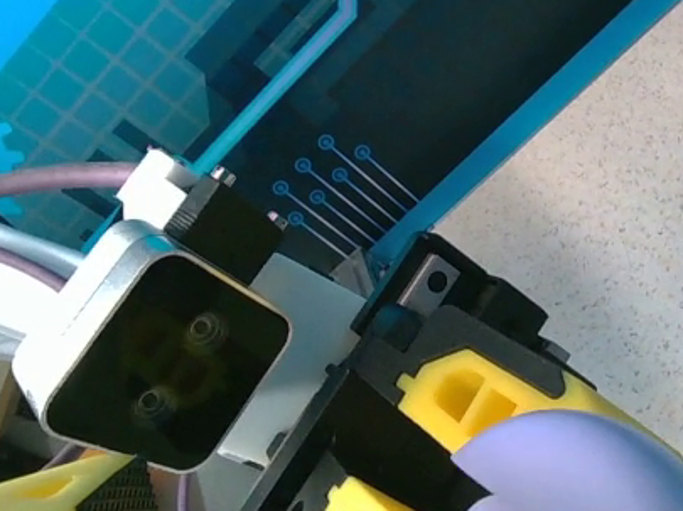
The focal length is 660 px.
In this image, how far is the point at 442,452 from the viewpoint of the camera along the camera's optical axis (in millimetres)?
169

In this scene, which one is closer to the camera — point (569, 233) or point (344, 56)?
point (569, 233)

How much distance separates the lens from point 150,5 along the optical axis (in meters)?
0.629

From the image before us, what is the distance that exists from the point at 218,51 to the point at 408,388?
57.7 cm

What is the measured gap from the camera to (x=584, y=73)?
2.212 ft

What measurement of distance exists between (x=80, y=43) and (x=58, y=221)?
0.604 ft

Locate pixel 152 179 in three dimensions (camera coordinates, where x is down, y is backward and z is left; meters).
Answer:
(-0.017, -0.154, 0.042)

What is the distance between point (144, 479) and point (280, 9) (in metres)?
0.616

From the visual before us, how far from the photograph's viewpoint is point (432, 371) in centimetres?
14.6

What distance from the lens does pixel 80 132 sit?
68.2 centimetres

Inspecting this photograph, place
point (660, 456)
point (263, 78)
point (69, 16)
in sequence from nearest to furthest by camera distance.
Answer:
point (660, 456)
point (69, 16)
point (263, 78)

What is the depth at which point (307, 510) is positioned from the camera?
152 millimetres

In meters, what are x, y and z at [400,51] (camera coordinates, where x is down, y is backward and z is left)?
(-0.214, -0.686, -0.063)

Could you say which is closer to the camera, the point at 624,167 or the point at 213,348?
the point at 213,348

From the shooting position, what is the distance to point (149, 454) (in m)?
0.144

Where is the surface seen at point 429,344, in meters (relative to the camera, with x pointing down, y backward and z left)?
(0.020, -0.151, -0.020)

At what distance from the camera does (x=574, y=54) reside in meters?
0.715

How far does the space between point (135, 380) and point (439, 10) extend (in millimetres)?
617

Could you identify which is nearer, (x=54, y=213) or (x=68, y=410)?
(x=68, y=410)

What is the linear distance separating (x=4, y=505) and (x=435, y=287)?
12.1 cm

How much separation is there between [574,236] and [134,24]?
1.475ft

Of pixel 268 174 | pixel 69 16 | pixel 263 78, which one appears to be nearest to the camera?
pixel 69 16

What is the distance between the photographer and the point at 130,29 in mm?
638
